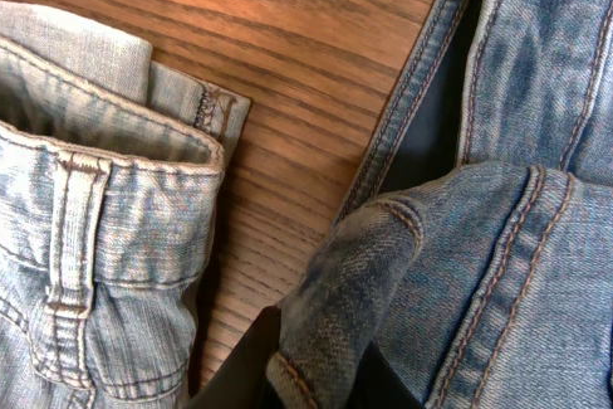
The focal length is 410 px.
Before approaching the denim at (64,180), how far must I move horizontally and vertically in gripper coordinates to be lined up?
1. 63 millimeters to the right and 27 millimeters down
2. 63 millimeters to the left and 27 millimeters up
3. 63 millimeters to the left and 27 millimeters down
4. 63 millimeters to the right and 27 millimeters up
2. 63 millimeters to the left and 27 millimeters up
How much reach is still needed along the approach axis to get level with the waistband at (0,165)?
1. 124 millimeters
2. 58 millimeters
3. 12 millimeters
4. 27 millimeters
4. 27 millimeters
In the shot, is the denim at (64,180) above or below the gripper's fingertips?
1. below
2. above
2. above
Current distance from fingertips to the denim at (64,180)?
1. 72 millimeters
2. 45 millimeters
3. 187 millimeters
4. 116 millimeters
1. 72 millimeters
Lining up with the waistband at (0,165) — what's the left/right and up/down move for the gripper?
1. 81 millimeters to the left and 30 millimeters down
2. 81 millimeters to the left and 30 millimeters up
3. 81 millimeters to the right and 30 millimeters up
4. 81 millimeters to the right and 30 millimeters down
2. 81 millimeters to the left and 30 millimeters up
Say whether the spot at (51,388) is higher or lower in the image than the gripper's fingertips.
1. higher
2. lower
2. lower
